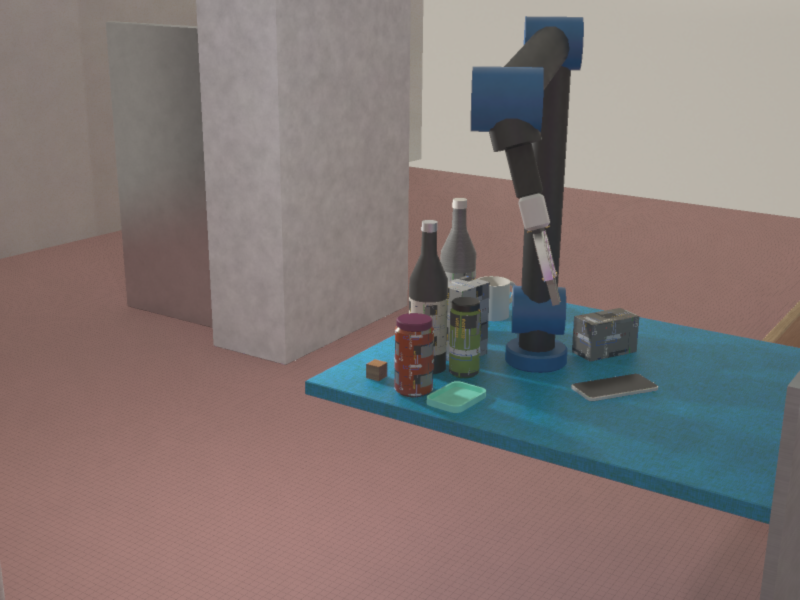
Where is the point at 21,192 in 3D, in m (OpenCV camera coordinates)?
(-1.849, -0.525, 5.192)

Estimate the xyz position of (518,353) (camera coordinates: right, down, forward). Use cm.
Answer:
(23.6, 10.7, 211.9)

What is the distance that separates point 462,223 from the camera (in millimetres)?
2230

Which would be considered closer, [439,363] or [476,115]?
[476,115]

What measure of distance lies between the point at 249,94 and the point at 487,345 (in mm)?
1779

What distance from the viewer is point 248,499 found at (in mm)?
2928

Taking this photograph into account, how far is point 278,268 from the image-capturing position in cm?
376.9

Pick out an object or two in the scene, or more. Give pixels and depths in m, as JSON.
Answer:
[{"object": "jar", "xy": [464, 337], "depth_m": 2.050}, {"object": "tray", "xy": [456, 397], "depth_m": 1.987}]

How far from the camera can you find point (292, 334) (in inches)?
152.47

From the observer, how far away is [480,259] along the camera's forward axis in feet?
17.137

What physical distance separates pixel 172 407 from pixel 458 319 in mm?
1733

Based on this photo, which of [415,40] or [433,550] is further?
[415,40]

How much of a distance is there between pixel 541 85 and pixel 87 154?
4339mm

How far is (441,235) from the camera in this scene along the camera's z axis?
565.8 centimetres

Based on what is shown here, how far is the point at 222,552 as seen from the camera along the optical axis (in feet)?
8.759

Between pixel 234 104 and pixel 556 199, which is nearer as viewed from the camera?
pixel 556 199

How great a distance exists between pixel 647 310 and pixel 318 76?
68.77 inches

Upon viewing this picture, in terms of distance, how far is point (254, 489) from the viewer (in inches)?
117.41
